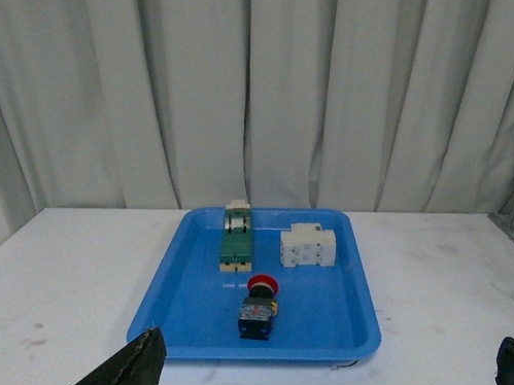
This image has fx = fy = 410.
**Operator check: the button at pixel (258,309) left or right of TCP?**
left

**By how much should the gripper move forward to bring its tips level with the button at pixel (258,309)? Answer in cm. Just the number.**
29.1

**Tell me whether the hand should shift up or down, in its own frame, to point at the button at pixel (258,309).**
down

